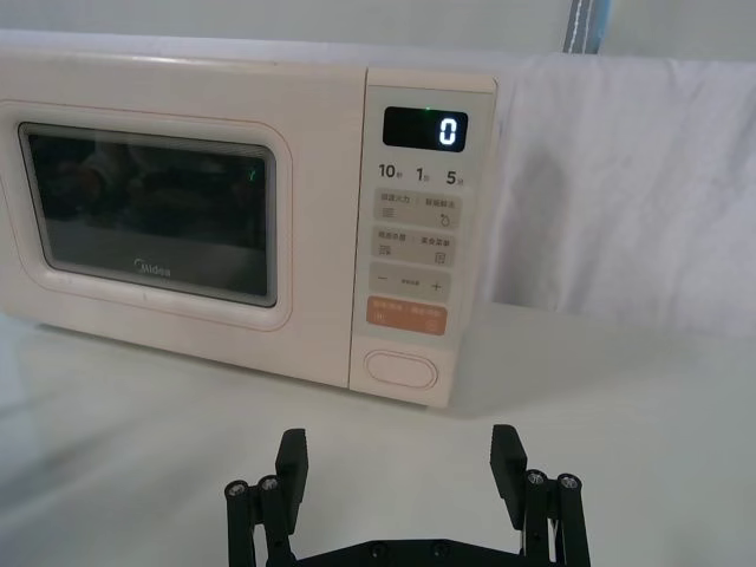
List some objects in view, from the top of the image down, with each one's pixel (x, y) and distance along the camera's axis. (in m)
- white cloth curtain: [629, 194]; 0.595 m
- pink microwave oven: [318, 221]; 0.330 m

